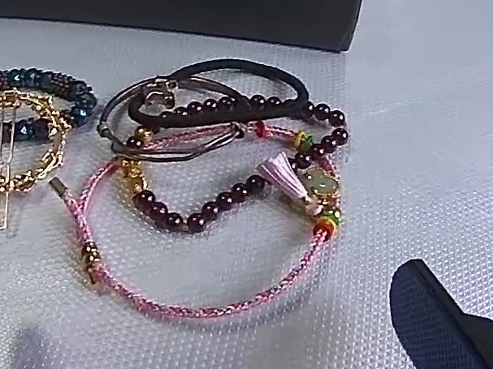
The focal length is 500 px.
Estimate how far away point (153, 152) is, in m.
0.155
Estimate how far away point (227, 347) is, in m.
0.120
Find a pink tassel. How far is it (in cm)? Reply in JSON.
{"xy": [274, 169], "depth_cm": 14.3}
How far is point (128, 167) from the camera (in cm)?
15.4
